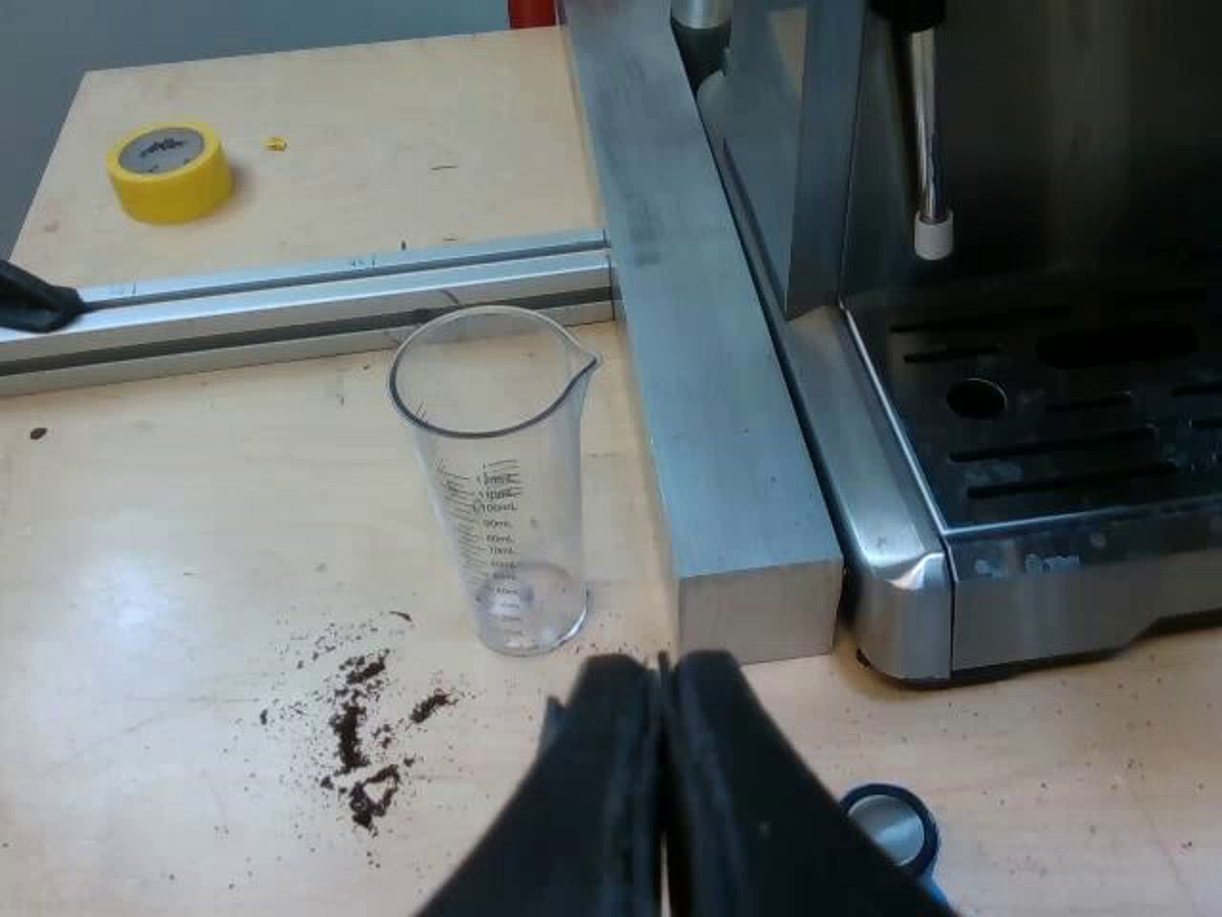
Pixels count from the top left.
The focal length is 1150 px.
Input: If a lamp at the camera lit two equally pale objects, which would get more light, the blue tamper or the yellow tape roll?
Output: The blue tamper
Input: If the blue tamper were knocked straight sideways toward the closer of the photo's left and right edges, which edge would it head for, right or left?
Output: Right
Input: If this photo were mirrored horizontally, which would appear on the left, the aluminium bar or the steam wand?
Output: The steam wand
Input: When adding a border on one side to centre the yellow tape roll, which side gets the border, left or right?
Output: Left
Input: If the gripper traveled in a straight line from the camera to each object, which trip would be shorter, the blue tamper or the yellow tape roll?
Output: The blue tamper
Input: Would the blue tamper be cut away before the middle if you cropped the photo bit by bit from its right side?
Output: Yes
